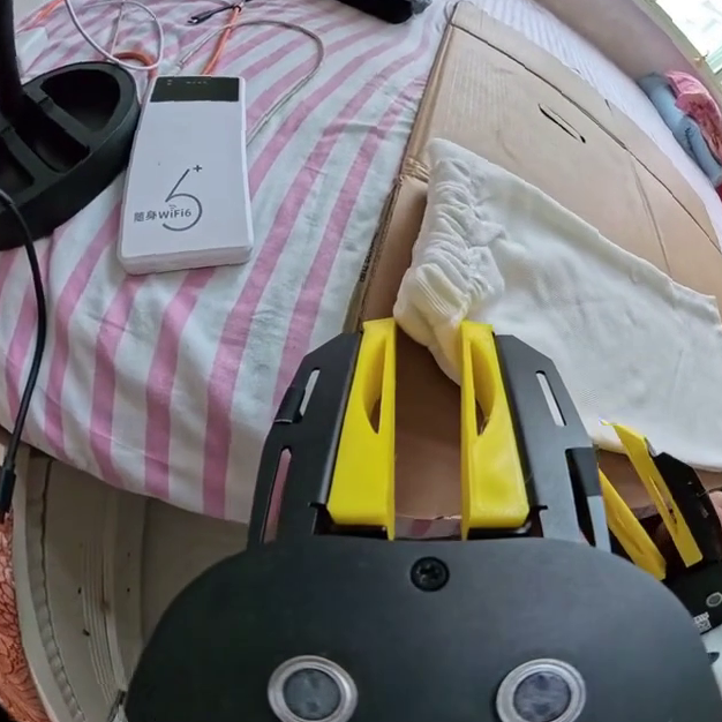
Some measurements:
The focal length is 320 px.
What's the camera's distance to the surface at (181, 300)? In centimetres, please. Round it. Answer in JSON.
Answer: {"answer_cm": 21}
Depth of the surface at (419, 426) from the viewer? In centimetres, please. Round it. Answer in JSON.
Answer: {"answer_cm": 24}
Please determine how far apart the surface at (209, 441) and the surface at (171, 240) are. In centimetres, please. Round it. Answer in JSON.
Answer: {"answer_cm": 14}
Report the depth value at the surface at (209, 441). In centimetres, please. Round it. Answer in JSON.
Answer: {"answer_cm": 21}
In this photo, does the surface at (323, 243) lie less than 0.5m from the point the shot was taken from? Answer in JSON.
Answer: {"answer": true}
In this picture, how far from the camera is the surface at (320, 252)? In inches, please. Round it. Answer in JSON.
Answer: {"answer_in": 10}
